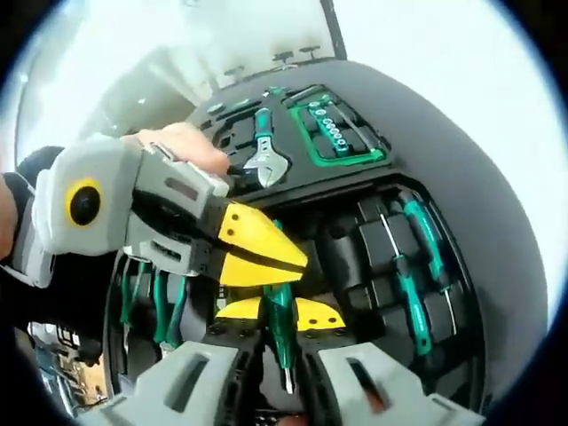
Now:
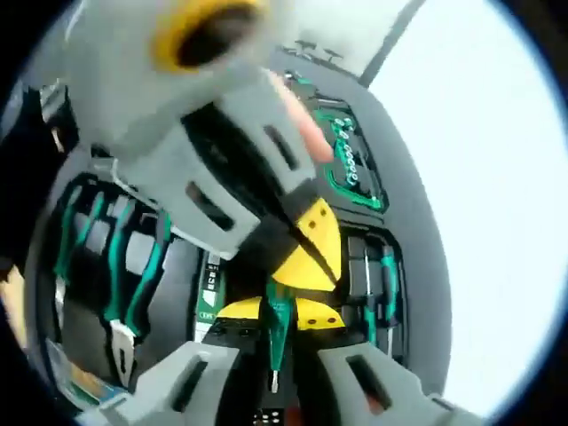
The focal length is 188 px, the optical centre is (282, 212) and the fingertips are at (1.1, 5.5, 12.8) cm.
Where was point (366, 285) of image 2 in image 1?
[391, 247]
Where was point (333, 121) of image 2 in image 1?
[309, 106]
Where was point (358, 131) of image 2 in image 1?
[338, 101]
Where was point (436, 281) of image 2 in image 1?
[489, 198]
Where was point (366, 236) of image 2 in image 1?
[379, 191]
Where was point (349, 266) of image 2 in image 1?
[361, 233]
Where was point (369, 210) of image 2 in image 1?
[368, 164]
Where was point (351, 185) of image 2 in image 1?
[342, 151]
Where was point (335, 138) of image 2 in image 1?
[315, 119]
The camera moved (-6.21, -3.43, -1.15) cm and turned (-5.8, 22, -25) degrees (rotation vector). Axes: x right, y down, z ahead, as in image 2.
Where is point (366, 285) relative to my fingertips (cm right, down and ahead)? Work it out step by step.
Match in image 1: (391, 247)
Lens distortion: large, but it mostly cancels out here
Without the rotation = (391, 247) rotated by (5.8, -22, 25) degrees = (292, 248)
Parallax in x = 292 - 366 = -74 px
Pixels from centre = 292 - 282 = 10 px
Depth = (focal length * move right - pixels from centre * move ahead) / parallax = (188 * (-6.21) - 10 * (-1.15)) / (-74) = (-1167.48 - (-11.5)) / (-74) = -1155.98 / (-74) = 15.6 cm
Right of the camera ~ 7.9 cm
Down from the camera ~ 7.0 cm
From the fingertips = (right, down, depth) - fingertips = (7.9, 7.0, 15.6) - (1.1, 5.5, 12.8) = (6.8, 1.5, 2.8) cm
Between the fingers? no
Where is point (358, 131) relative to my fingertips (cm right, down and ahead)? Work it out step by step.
Match in image 1: (338, 101)
Lens distortion: too large to triangulate
Depth by eye ~ 27.6 cm
Right of the camera ~ 12.7 cm
Down from the camera ~ -13.5 cm
From the fingertips = (right, down, depth) - fingertips = (12.7, -13.5, 27.6) - (1.1, 5.5, 12.8) = (11.6, -19.0, 14.8) cm
Between the fingers? no
